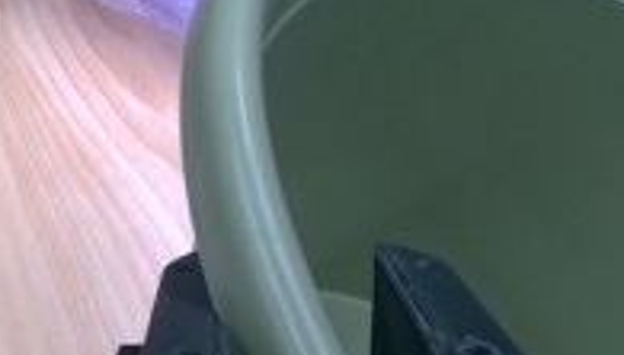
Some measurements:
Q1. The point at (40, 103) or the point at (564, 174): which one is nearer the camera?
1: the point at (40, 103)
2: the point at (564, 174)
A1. 2

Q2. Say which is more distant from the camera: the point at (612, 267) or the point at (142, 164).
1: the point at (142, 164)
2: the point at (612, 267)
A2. 1

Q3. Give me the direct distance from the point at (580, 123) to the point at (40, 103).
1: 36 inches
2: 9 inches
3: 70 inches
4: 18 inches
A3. 2

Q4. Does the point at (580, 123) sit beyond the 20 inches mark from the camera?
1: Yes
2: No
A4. 2

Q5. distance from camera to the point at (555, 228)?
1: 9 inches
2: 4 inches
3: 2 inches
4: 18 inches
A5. 1

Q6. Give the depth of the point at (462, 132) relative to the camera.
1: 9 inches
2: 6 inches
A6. 1

